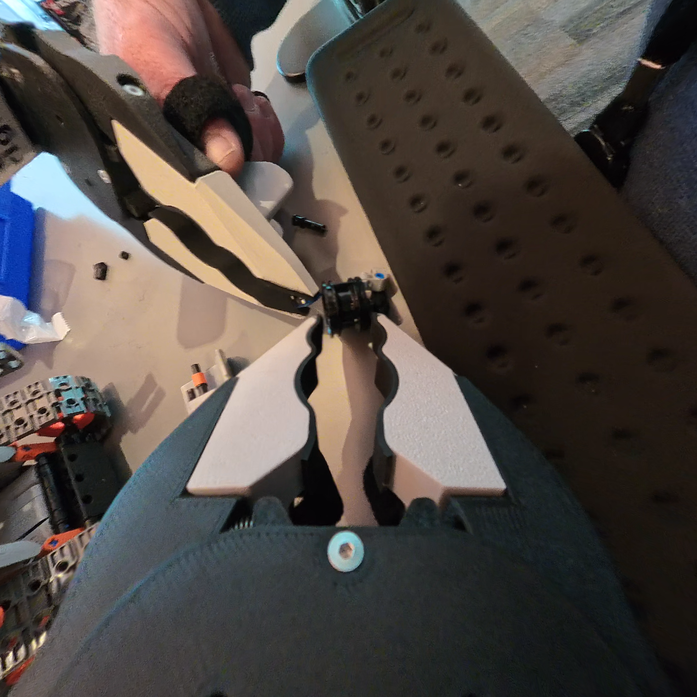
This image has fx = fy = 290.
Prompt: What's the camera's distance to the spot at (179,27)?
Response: 5.3 inches

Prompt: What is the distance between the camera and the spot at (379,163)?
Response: 6.5 inches

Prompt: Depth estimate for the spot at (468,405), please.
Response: 3.3 inches

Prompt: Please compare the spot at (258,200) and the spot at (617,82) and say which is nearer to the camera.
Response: The spot at (258,200)

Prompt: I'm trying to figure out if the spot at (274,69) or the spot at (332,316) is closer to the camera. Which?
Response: The spot at (332,316)

